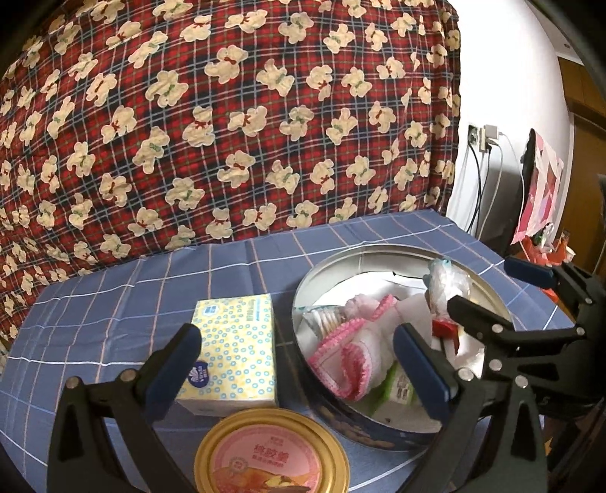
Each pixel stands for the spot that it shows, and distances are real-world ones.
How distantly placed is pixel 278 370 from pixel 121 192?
0.408 meters

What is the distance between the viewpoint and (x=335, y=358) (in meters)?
0.160

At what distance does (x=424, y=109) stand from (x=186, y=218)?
2.084 ft

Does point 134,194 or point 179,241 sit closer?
point 134,194

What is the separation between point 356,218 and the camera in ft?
1.817

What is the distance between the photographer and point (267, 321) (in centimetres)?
22.8

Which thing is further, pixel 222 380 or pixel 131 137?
pixel 131 137

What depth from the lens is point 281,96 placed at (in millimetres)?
352

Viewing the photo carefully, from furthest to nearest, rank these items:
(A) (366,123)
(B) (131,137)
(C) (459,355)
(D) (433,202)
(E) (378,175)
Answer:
(D) (433,202) → (E) (378,175) → (A) (366,123) → (B) (131,137) → (C) (459,355)

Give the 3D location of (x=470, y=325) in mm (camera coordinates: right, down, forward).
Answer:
(105, 40, 107)

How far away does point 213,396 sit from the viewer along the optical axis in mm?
158

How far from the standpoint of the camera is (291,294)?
342 mm

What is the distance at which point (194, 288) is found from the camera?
0.357 meters

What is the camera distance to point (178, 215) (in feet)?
1.342

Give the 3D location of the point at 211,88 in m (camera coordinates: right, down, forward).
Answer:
(-0.145, -0.290, 0.296)

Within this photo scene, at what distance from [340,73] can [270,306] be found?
461 mm

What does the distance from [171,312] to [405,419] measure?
0.337 metres
